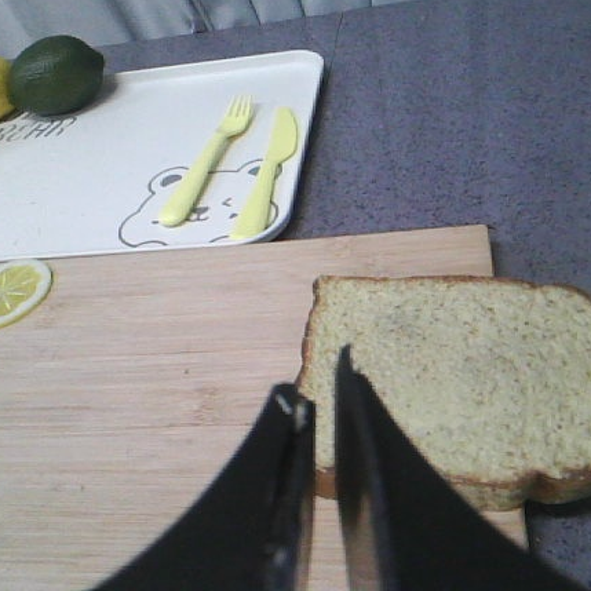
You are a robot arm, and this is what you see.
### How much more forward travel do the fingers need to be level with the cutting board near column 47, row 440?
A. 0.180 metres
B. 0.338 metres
A

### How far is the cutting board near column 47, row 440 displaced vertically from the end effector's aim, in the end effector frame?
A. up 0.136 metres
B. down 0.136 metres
B

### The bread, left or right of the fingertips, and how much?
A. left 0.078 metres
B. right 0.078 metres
B

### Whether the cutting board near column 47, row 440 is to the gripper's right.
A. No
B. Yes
A

